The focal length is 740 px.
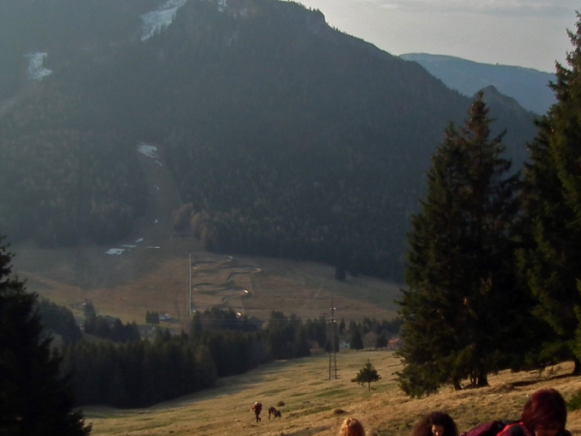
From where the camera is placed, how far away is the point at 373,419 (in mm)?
23965

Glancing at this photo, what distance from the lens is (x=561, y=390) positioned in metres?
23.5

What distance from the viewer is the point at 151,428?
54.0 meters

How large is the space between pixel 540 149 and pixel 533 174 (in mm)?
1435

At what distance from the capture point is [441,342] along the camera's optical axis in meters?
31.0

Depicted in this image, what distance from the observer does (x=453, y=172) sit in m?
31.7

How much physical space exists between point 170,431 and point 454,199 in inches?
1075

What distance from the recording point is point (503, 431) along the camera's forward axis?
6367 mm

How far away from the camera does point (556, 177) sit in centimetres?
2980

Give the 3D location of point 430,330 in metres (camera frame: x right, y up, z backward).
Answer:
(6.05, -4.86, -31.35)

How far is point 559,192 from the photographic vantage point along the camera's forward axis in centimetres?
2954

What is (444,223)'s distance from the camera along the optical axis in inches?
1236

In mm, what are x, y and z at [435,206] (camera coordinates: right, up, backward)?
(6200, 425, -31434)

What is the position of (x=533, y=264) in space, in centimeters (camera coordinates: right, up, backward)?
(935, -183, -2800)
